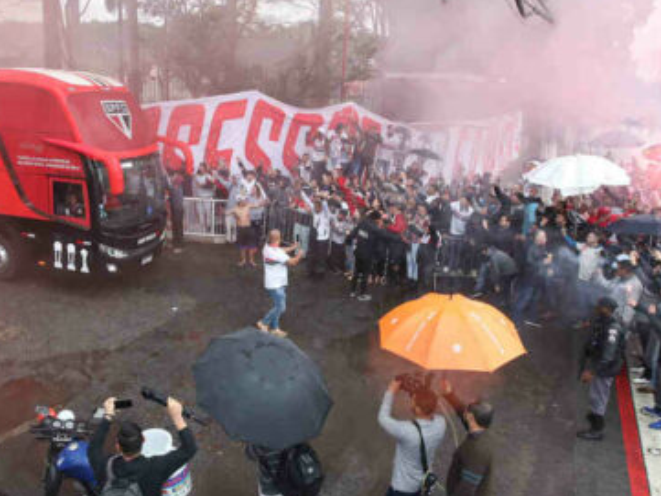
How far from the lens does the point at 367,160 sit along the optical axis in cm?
1836

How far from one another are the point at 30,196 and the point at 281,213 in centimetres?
506

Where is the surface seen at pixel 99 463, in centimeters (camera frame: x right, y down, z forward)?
(-160, 148, 422)

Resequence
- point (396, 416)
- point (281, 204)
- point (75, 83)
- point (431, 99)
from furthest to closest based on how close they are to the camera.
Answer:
point (431, 99) → point (281, 204) → point (75, 83) → point (396, 416)

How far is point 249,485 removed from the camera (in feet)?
19.1

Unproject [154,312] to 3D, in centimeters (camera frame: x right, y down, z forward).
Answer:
(-278, 100, 963)

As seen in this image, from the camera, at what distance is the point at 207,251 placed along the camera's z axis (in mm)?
12987

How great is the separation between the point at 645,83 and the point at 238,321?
34413mm

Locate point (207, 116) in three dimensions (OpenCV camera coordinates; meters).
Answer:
(-3.18, -3.39, 15.71)

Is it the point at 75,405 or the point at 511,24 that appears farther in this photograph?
the point at 511,24

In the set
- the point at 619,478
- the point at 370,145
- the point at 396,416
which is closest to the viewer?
the point at 396,416

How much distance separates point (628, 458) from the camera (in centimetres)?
668

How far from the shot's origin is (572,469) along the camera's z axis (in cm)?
644

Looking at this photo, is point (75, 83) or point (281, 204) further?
point (281, 204)

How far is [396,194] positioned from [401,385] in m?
8.58

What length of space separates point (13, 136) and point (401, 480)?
335 inches

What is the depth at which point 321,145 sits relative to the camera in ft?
56.1

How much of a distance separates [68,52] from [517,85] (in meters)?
20.0

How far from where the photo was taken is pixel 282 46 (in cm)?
3227

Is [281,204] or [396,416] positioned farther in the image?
[281,204]

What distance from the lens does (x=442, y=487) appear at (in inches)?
238

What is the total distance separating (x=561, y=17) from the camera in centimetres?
2755

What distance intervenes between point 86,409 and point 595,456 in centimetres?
536
